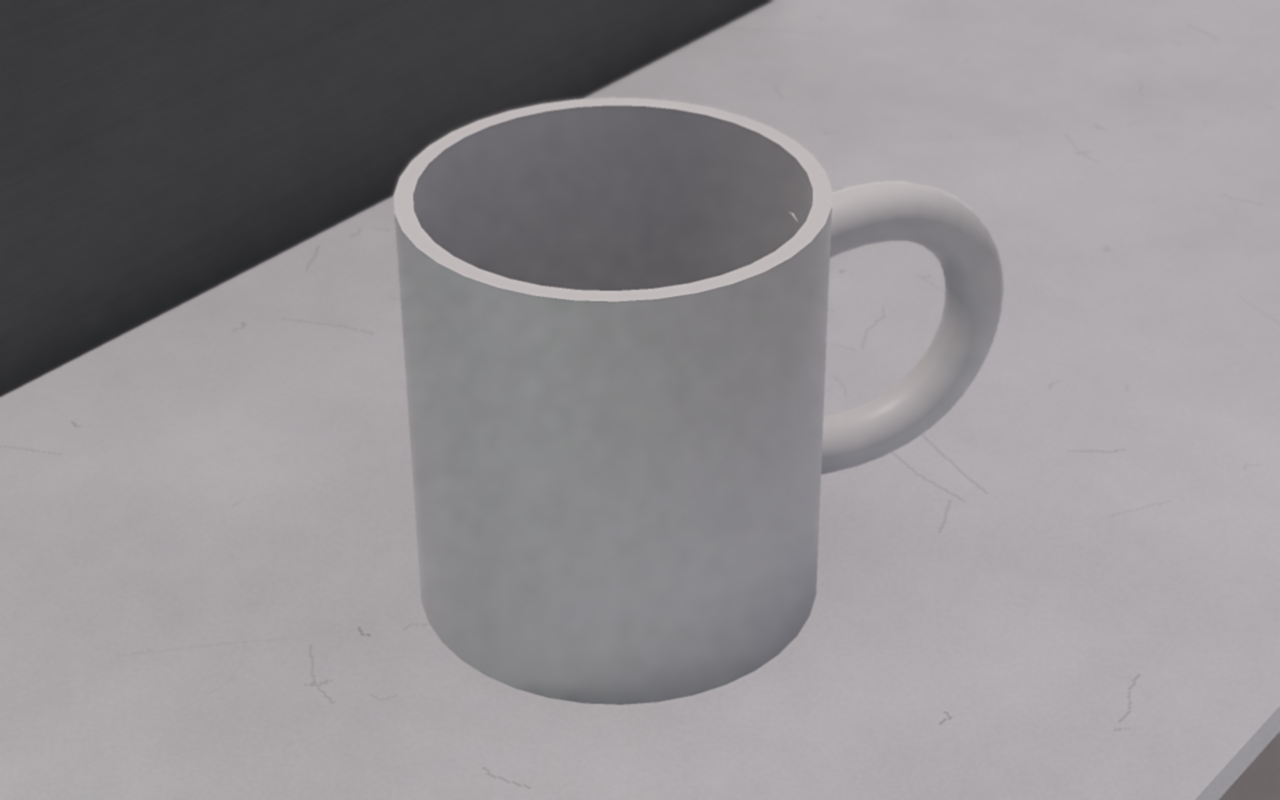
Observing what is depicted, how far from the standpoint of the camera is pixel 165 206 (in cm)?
48.6

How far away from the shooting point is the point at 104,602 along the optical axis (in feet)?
1.36

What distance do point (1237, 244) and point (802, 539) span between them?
0.17 metres

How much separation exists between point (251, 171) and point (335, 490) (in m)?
0.09

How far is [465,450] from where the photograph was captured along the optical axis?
374mm

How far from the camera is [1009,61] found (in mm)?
599

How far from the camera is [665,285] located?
0.42 metres

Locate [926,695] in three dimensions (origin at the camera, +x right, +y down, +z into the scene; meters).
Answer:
(0.047, 0.048, 0.391)

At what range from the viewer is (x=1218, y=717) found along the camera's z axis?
1.265 feet

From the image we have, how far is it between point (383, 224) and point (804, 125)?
0.350 feet

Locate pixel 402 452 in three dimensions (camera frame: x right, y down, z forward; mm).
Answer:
(-45, 10, 452)

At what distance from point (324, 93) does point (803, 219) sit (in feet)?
0.52

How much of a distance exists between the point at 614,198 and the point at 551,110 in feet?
0.07

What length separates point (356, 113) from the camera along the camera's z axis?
1.710ft

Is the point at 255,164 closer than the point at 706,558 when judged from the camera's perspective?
No

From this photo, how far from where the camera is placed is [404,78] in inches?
20.84

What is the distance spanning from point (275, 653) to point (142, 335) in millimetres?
111

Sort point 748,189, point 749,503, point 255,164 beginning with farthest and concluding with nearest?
point 255,164 > point 748,189 > point 749,503

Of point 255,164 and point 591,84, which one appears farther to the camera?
point 591,84

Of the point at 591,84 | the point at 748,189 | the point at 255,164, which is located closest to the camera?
the point at 748,189

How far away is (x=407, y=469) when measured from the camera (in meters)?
0.45

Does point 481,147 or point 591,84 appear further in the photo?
point 591,84

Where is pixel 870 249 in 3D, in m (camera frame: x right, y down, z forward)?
(0.050, -0.032, 0.517)
